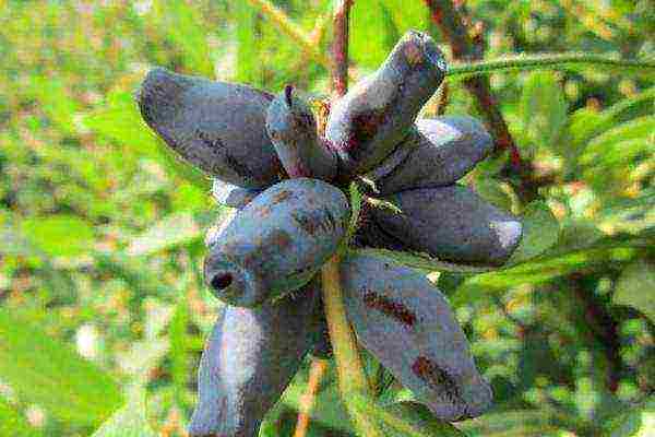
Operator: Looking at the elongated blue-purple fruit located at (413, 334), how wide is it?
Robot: 10 millimeters
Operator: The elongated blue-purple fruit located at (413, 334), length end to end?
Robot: 23 millimeters
